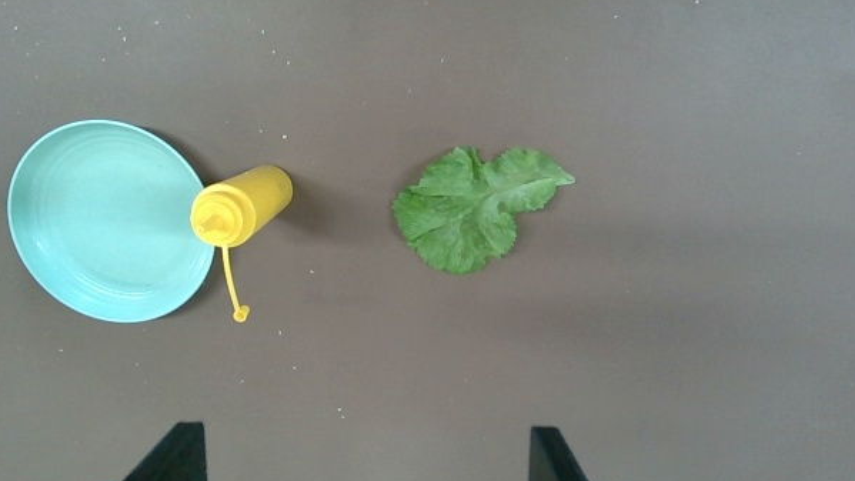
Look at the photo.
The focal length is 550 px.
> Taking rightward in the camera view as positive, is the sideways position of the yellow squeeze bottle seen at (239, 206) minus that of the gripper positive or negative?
negative
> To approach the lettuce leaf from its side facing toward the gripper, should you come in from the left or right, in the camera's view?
left
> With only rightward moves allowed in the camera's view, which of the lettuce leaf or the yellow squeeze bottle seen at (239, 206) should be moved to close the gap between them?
the yellow squeeze bottle
